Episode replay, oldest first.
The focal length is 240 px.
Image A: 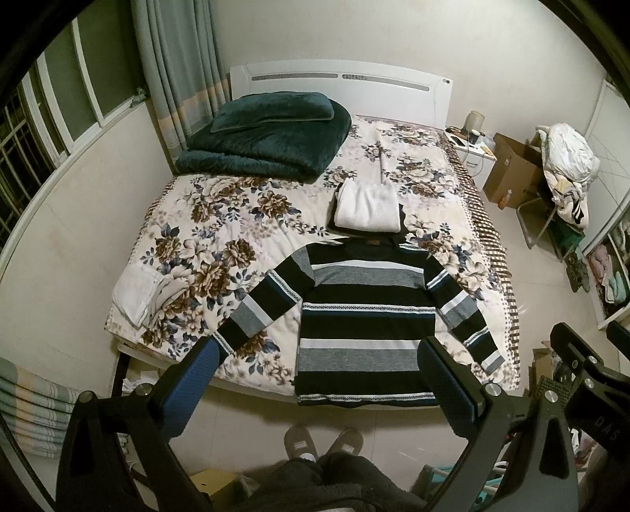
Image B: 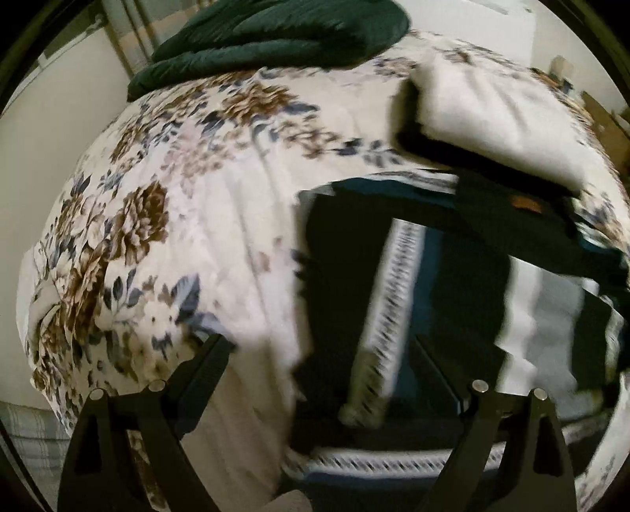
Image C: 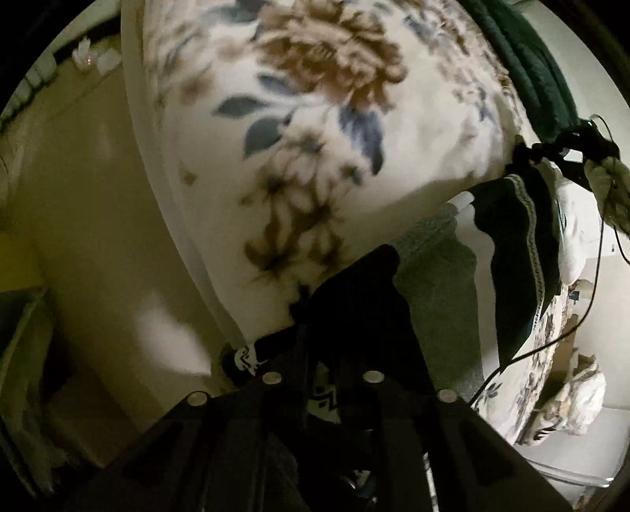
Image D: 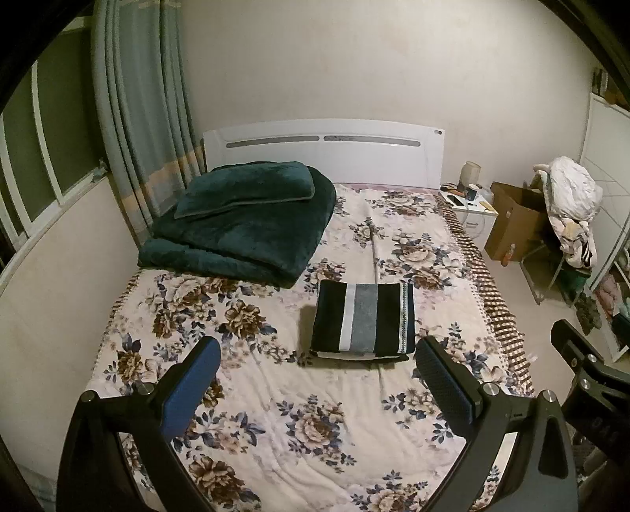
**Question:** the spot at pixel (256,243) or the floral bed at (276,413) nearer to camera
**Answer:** the floral bed at (276,413)

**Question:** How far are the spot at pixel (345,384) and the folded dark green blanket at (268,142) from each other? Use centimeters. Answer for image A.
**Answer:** approximately 107.8 cm

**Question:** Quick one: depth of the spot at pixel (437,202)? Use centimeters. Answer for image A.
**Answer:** approximately 101.9 cm

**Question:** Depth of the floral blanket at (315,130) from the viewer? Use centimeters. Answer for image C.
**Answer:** approximately 14.6 cm

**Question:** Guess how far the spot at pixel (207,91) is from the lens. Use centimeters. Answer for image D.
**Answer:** approximately 128.0 cm

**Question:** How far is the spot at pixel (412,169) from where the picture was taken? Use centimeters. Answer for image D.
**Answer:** approximately 155.9 cm

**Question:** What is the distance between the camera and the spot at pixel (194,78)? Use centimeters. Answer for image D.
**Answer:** approximately 119.6 cm

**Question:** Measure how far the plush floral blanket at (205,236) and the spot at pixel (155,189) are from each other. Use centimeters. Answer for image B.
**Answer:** approximately 14.6 cm

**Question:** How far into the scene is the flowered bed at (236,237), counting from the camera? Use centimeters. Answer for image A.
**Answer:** approximately 89.8 cm

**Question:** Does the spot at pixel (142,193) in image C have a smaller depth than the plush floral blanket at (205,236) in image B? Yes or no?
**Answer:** yes

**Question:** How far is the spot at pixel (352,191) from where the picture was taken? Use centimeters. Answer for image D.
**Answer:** approximately 152.4 cm

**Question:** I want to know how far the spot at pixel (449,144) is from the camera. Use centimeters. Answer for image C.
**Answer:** approximately 18.4 cm

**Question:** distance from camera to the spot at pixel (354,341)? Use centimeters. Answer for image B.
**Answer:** approximately 17.4 cm

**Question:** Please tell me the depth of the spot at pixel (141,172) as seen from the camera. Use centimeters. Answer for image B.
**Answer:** approximately 30.5 cm

